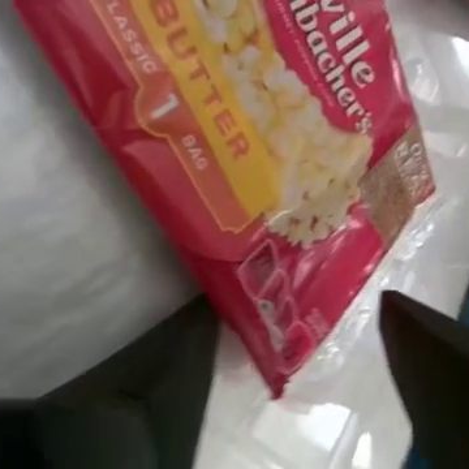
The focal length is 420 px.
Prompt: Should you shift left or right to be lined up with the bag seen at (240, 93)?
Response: Left, that's it.

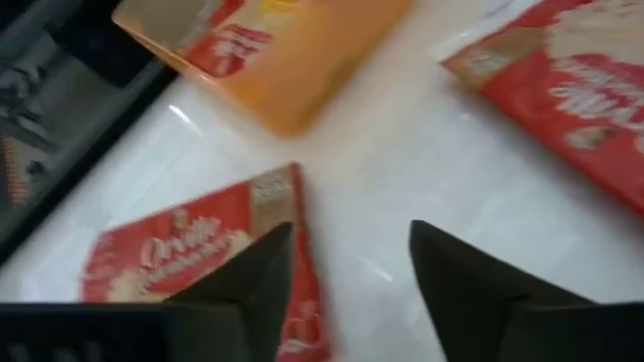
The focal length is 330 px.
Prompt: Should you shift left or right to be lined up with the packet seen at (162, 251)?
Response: Left, that's it.

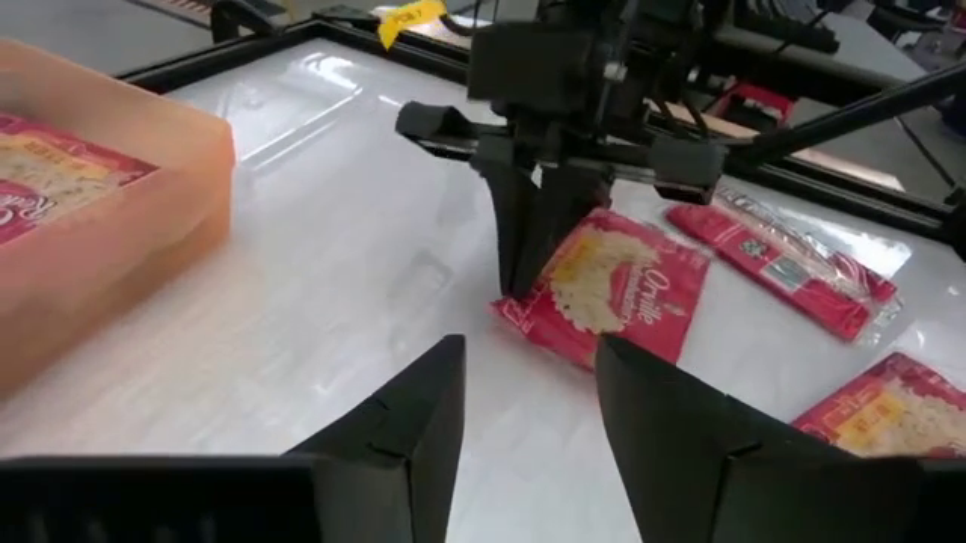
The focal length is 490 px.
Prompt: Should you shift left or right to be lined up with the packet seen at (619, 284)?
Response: Right, that's it.

